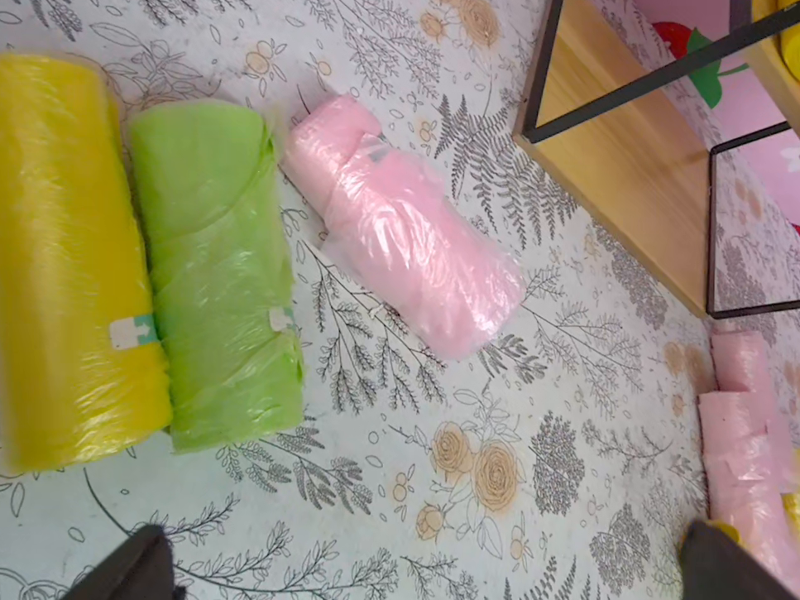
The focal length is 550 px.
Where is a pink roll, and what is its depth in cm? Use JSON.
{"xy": [433, 267], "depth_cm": 29.3}
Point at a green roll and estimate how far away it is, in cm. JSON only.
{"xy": [201, 143], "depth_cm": 23.3}
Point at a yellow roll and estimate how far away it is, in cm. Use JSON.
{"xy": [79, 357], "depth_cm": 18.9}
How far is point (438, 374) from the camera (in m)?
0.338
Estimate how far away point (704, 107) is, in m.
0.670
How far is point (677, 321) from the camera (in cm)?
53.0
